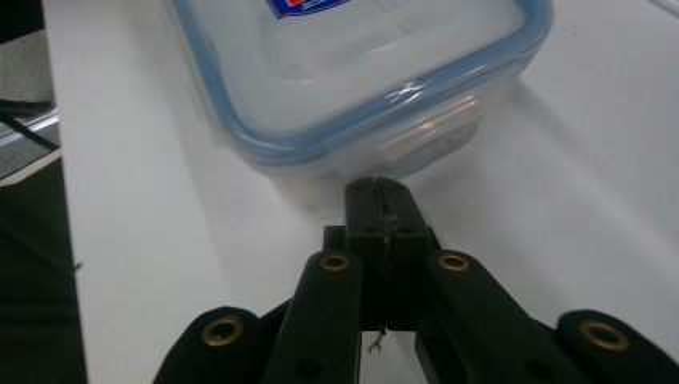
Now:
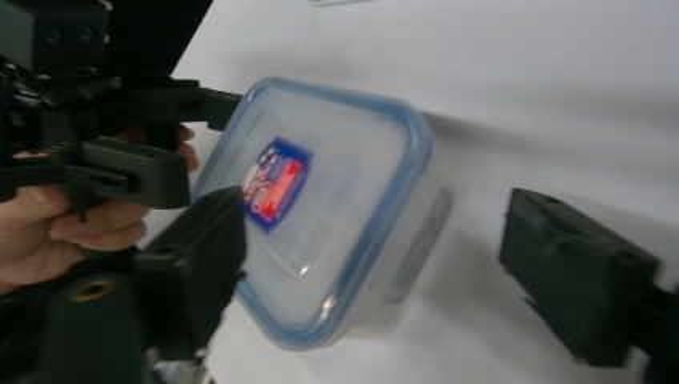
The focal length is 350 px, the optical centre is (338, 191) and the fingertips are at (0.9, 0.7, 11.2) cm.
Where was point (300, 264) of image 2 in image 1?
[305, 72]
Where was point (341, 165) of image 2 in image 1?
[425, 3]
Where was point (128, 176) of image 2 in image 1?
out of view
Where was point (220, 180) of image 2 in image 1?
out of view
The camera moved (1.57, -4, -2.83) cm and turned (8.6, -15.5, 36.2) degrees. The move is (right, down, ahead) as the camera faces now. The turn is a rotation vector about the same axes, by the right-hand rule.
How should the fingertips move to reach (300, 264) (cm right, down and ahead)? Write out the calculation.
In image 1: (305, 72)
Lens distortion: small
Without the rotation = (305, 72) rotated by (-8.6, 15.5, -36.2) degrees = (348, 138)
Disparity in y = 138 − 264 = -126 px
Pixels from centre = 138 − 191 = -53 px
Depth = (focal length × move down − pixels from centre × move ahead) / disparity = (350 × (-4) − (-53) × (-2.83)) / (-126) = (-1400 − 149.99) / (-126) = -1549.99 / (-126) = 12.3 cm
Right of the camera = (x − centre x) × depth / focal length = (300 − 338) × 12.3 / 350 = -1.3 cm
Down from the camera = (y − centre y) × depth / focal length = (264 − 191) × 12.3 / 350 = 2.6 cm
From the fingertips = (right, down, depth) − fingertips = (-1.3, 2.6, 12.3) − (0.9, 0.7, 11.2) = (-2.2, 1.9, 1.1) cm
If I closed now, would that point be between the fingertips? no
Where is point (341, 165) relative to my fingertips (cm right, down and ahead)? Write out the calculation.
In image 1: (425, 3)
Lens distortion: small
Without the rotation = (425, 3) rotated by (-8.6, 15.5, -36.2) degrees = (401, 12)
Disparity in y = 12 − 165 = -153 px
Pixels from centre = 12 − 191 = -179 px
Depth = (focal length × move down − pixels from centre × move ahead) / disparity = (350 × (-4) − (-179) × (-2.83)) / (-153) = (-1400 − 506.57) / (-153) = -1906.57 / (-153) = 12.5 cm
Right of the camera = (x − centre x) × depth / focal length = (341 − 338) × 12.5 / 350 = 0.1 cm
Down from the camera = (y − centre y) × depth / focal length = (165 − 191) × 12.5 / 350 = -0.9 cm
From the fingertips = (right, down, depth) − fingertips = (0.1, -0.9, 12.5) − (0.9, 0.7, 11.2) = (-0.8, -1.6, 1.3) cm
If I closed now, would that point be between the fingertips? no
